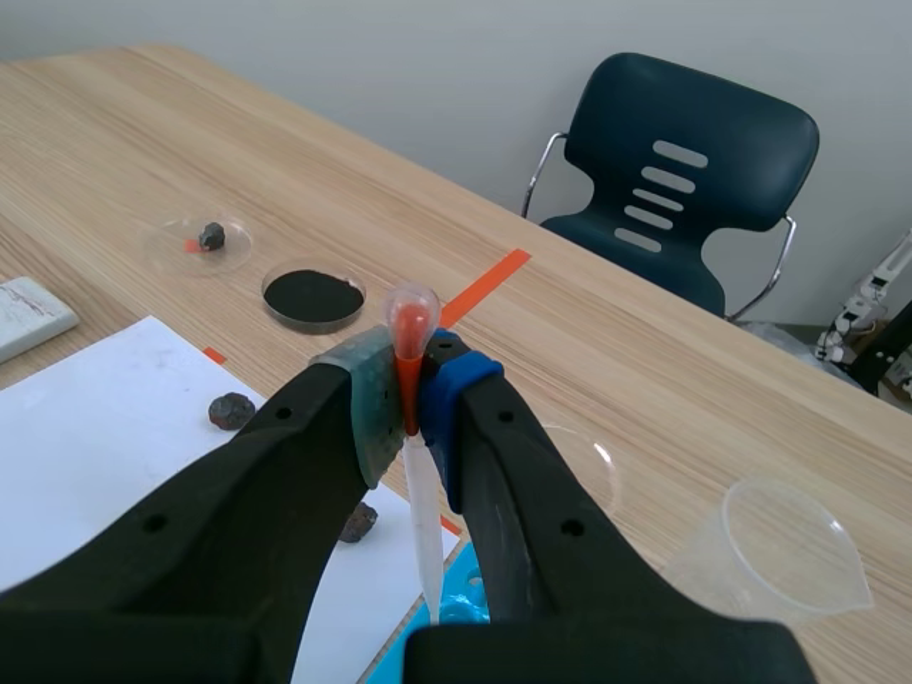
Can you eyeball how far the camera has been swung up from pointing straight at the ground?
47°

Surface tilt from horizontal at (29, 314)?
6°

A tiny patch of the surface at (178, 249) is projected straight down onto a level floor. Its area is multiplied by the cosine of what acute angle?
0°

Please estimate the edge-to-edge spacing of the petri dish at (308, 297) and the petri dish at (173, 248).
1.2 inches

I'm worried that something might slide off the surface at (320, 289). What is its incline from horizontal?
1°

